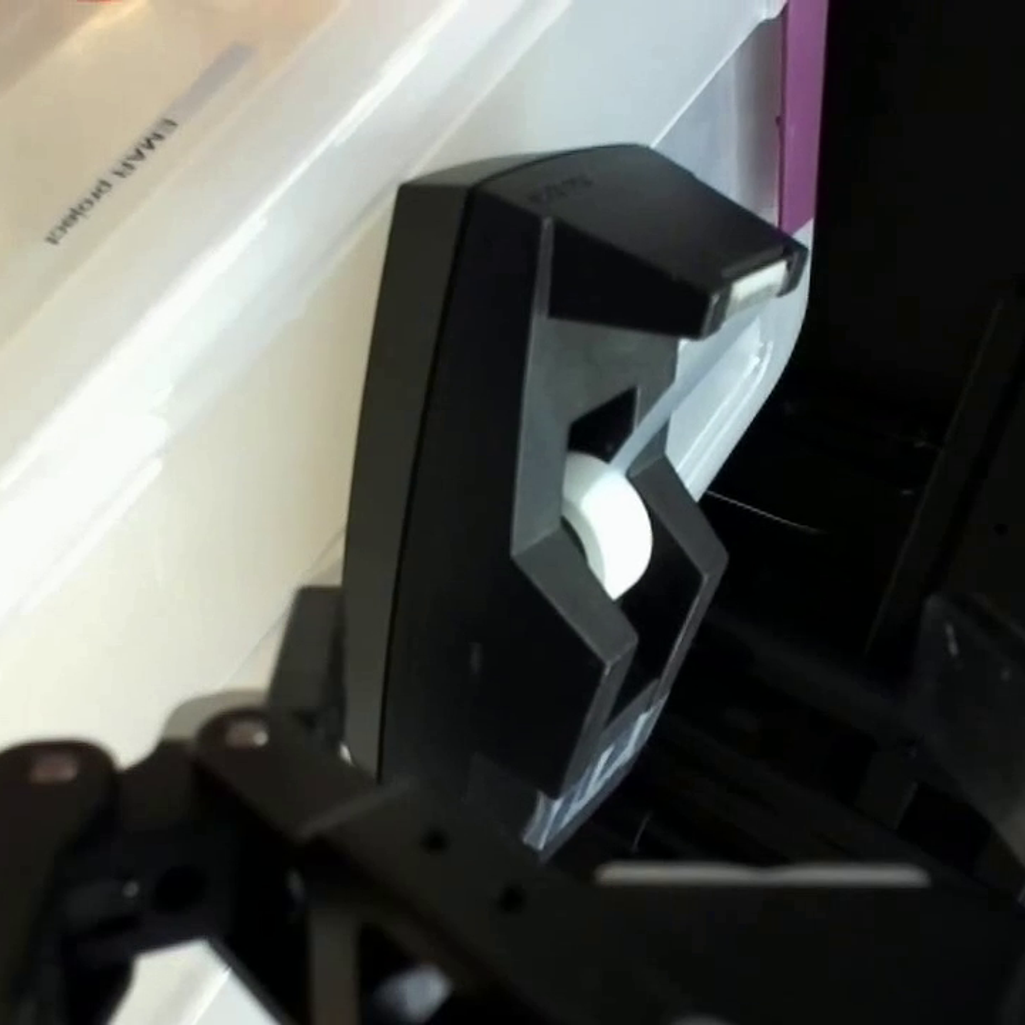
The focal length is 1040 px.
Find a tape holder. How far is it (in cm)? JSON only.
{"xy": [443, 527], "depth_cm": 21.5}
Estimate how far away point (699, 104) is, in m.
0.295
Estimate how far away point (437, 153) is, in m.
0.206
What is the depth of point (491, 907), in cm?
8.2
